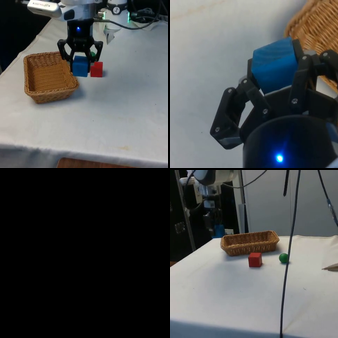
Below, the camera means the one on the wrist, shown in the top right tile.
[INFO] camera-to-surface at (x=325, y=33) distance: 37.0 cm
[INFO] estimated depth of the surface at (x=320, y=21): 35.7 cm
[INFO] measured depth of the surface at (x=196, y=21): 36.6 cm
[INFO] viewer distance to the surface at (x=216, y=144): 55.9 cm
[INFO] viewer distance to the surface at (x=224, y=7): 35.4 cm
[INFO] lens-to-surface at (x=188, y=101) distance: 47.1 cm
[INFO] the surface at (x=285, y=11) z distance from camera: 36.0 cm
